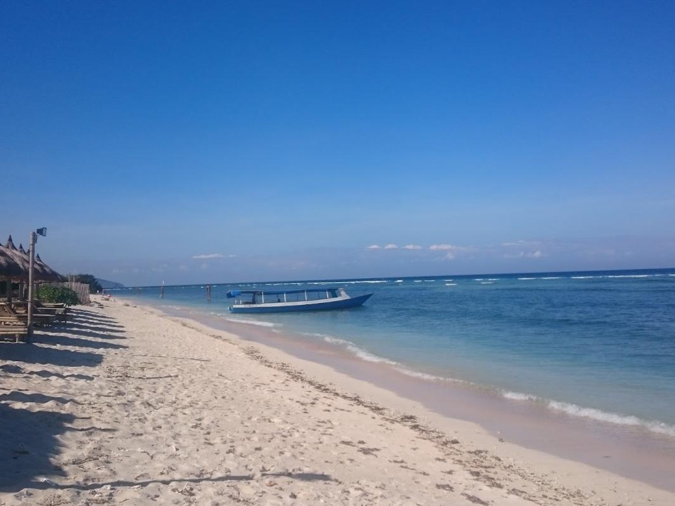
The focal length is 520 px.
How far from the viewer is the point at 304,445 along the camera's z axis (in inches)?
250

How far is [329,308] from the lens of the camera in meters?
39.9

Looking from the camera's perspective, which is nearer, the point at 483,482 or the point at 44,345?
the point at 483,482

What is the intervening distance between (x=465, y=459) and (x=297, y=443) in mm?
2232

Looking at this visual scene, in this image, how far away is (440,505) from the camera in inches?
198

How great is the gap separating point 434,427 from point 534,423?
1.87 metres

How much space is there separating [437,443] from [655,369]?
8975 millimetres

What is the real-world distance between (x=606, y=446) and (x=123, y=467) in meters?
6.76

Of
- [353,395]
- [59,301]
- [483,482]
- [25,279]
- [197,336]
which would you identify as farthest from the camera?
[59,301]

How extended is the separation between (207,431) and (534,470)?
414 cm

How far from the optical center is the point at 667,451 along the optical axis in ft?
24.6

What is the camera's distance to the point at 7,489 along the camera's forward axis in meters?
3.82

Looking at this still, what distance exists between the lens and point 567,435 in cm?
820

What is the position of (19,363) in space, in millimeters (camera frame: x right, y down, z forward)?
(-5029, 1755, 8461)

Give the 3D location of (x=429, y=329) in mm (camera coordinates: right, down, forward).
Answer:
(4276, 3530, 23937)

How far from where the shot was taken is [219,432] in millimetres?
6305

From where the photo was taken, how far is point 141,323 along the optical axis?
22.2m

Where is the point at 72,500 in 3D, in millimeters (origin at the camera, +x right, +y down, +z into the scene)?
(-1915, 1794, 3847)

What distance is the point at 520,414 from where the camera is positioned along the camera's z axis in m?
9.45

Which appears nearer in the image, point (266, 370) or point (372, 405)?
point (372, 405)

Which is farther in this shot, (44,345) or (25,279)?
(25,279)

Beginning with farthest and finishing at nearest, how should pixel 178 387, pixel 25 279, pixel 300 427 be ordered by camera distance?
pixel 25 279 > pixel 178 387 > pixel 300 427

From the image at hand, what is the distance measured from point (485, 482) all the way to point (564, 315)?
80.7ft
